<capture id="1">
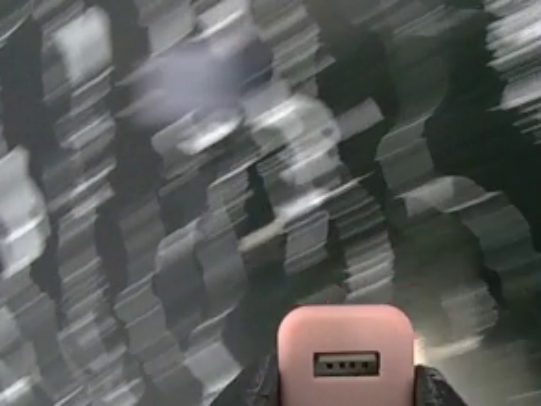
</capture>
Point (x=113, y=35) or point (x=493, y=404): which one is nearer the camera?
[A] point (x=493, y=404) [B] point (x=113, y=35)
[A] point (x=493, y=404)
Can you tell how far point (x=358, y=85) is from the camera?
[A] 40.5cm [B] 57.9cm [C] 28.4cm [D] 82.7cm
[C] 28.4cm
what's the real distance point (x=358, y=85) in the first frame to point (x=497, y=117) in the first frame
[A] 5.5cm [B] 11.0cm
[A] 5.5cm
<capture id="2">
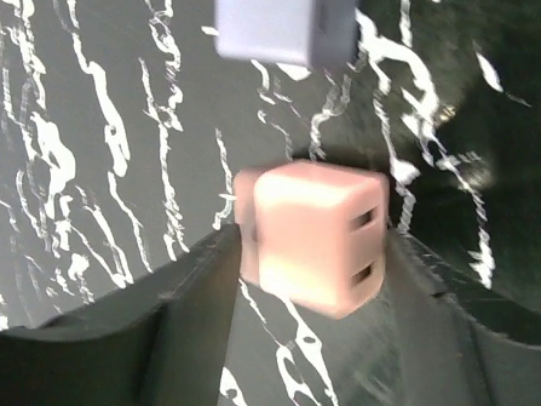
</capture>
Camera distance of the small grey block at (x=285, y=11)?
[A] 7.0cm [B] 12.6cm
[B] 12.6cm
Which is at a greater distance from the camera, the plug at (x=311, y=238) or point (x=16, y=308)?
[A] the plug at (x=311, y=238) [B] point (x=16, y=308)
[B] point (x=16, y=308)
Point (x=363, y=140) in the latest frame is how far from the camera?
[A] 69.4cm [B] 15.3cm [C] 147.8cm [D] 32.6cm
[B] 15.3cm
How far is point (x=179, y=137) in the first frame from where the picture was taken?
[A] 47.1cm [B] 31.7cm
[B] 31.7cm
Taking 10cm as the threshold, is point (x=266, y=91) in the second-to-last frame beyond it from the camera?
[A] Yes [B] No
[A] Yes
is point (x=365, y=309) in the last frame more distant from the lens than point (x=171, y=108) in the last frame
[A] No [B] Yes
[A] No
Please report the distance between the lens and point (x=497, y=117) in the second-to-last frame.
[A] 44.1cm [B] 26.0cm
[B] 26.0cm
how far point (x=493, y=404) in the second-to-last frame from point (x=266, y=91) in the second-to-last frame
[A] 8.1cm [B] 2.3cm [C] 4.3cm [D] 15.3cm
[D] 15.3cm
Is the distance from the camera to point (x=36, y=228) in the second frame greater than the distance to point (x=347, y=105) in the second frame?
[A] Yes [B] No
[A] Yes
